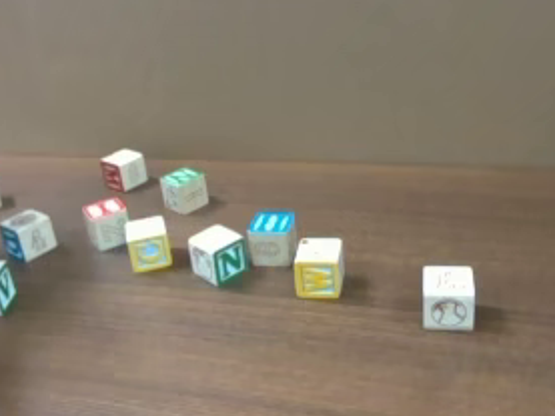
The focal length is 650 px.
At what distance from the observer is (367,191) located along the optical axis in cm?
59.1

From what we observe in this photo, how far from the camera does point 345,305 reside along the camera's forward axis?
0.438 metres

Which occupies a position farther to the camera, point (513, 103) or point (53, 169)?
point (53, 169)

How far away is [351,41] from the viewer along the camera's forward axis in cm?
59.6

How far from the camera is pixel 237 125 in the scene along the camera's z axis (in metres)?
0.671

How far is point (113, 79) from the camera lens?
2.252 feet

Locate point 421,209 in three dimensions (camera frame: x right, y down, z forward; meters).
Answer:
(0.123, 0.000, 0.548)

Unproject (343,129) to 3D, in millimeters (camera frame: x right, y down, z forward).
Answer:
(66, -79, 640)

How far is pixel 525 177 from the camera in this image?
582 millimetres

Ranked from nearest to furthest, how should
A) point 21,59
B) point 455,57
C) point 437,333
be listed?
1. point 437,333
2. point 455,57
3. point 21,59

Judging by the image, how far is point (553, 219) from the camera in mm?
511

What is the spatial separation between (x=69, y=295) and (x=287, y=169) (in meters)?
0.255

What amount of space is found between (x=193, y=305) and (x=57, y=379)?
0.329ft

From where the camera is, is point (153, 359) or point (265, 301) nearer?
point (153, 359)

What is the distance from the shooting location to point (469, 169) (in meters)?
0.608

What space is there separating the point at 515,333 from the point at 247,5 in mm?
385

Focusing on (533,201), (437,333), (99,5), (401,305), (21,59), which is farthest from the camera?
(21,59)

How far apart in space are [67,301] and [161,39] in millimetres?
296

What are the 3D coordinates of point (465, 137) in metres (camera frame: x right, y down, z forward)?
(0.179, -0.068, 0.607)

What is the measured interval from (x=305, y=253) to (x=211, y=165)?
26.6 cm

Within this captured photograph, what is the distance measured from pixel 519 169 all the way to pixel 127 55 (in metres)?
0.406

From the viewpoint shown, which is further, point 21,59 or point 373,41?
point 21,59

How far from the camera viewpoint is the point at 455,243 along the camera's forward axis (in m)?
0.493
